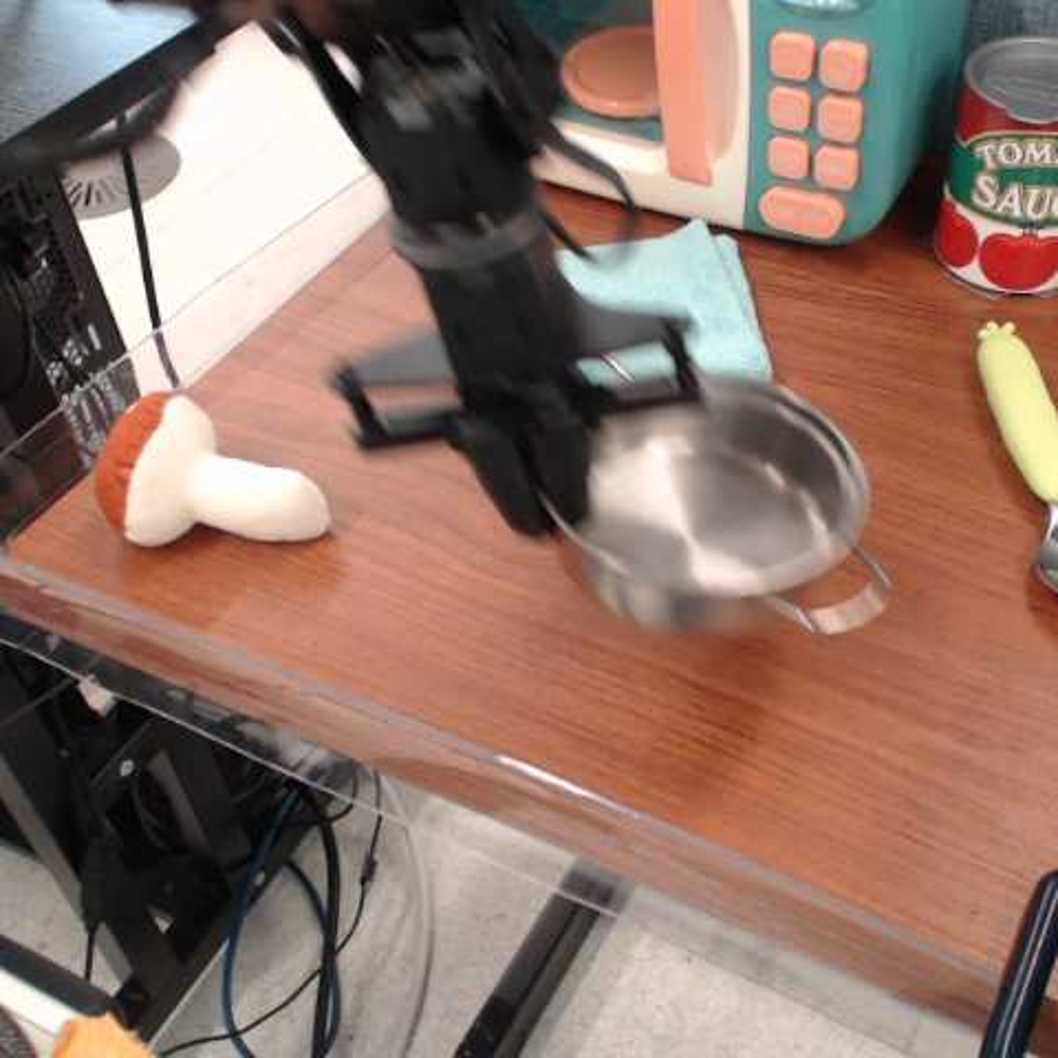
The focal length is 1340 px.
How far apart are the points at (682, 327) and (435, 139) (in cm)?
8.6
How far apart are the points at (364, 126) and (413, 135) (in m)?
0.012
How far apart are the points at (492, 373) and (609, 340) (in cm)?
3.3
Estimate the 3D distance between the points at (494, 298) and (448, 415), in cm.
5.0
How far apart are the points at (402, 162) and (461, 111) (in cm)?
2.2
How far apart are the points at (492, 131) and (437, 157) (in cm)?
1.5
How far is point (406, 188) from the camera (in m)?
0.324
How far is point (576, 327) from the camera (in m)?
0.374
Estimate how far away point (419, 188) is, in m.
0.324
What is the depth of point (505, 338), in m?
0.356
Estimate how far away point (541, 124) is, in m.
0.329
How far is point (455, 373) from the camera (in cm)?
36.8
